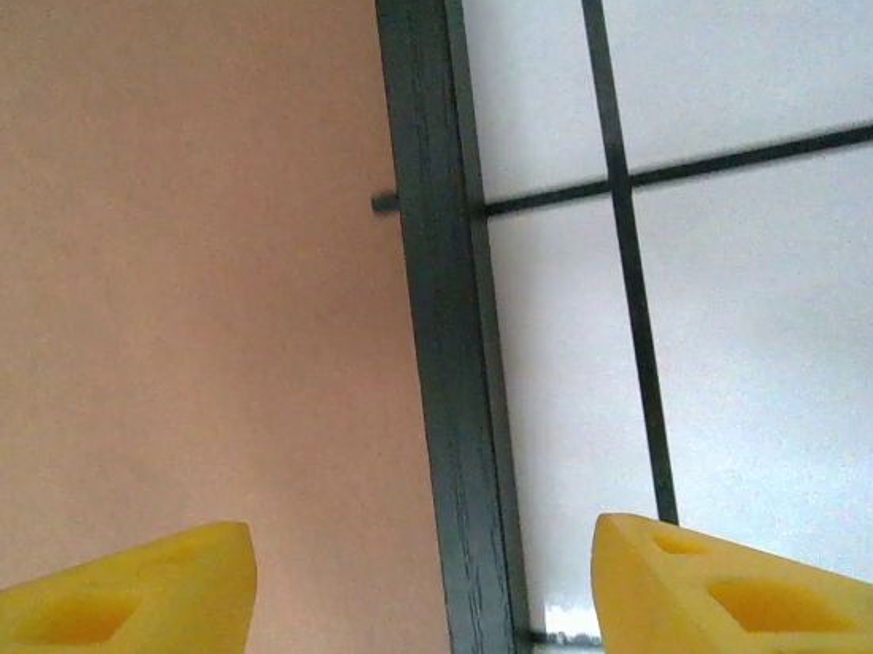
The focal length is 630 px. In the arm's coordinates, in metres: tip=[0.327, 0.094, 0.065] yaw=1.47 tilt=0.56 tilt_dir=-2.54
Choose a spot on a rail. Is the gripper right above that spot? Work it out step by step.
Rail: pixel (430, 250)
Spot straight below the gripper: (496, 468)
Error right in the image ≈ -0.014 m
Error up in the image ≈ 0.047 m
Image right, in the arm's axes = (cos(yaw), sin(yaw)) = (cos(1.47), sin(1.47)) = (0.101, 0.995)
Image up, in the arm's axes = (-sin(yaw), cos(yaw)) = (-0.995, 0.101)
Move = error right × image right + error up × image up = -0.014 × (0.101, 0.995) + 0.047 × (-0.995, 0.101) = (-0.048, -0.009) m
Goal = tip + move = (0.327, 0.094) + (-0.048, -0.009) = (0.279, 0.085) m
Distance to move = √((-0.048)² + (-0.009)²) = 0.049 m
Lined up (within 0.02 m)? 0.049 ≥ 0.02, so no
